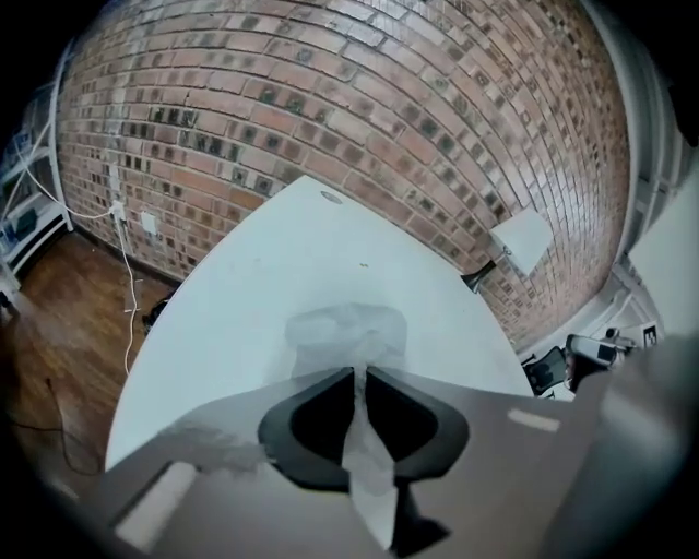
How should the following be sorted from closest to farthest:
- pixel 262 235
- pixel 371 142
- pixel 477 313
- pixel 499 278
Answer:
pixel 262 235, pixel 371 142, pixel 477 313, pixel 499 278

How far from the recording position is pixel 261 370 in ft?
0.281

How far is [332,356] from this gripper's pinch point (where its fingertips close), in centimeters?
2.7

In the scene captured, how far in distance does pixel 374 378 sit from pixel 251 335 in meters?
0.083

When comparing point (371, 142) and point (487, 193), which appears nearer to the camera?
point (371, 142)

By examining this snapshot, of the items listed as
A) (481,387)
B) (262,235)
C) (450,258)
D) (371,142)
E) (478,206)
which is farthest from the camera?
(450,258)

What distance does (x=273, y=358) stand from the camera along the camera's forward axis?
9.4 centimetres

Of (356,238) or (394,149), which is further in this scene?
(394,149)

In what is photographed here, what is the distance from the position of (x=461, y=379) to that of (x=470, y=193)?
554mm

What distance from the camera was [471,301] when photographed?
0.444 m

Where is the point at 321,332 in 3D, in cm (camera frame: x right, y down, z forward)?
(-2.7, 3.8, 12.8)

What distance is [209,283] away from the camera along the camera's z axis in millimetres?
98

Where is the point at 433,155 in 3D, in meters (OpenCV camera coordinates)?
(0.219, -0.365, 0.366)

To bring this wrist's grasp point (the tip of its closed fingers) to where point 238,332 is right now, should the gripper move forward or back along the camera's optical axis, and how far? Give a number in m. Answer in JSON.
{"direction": "back", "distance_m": 0.018}

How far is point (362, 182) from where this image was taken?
1.389ft

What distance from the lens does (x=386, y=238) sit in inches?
14.45

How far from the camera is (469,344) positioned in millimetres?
252

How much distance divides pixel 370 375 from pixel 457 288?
1.472ft

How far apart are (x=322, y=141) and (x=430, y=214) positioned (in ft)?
1.283

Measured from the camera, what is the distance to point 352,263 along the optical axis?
0.217 m

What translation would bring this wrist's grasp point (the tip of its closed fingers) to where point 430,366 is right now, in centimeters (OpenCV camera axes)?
(7.7, 3.8, 5.5)

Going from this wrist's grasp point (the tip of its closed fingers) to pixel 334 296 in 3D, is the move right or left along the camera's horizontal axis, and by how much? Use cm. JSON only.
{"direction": "left", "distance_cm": 2.8}

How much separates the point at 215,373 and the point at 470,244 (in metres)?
0.770

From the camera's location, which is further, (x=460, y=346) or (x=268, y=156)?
(x=268, y=156)

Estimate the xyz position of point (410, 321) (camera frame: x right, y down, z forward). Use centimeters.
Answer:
(7.0, 4.6, 20.0)

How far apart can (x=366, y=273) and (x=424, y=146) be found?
422 millimetres

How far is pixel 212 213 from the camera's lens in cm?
43.0
